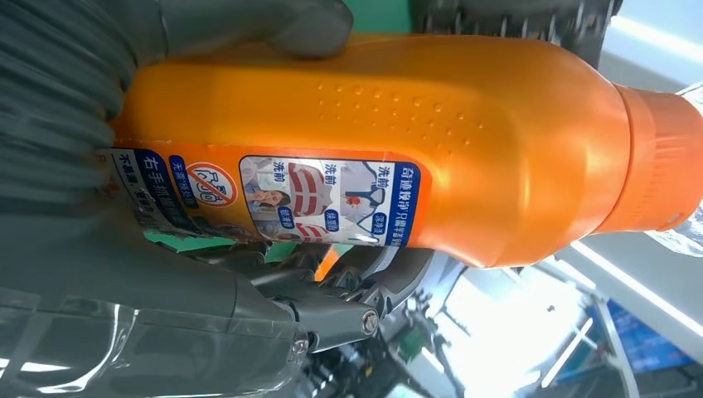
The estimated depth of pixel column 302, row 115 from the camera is 99mm.
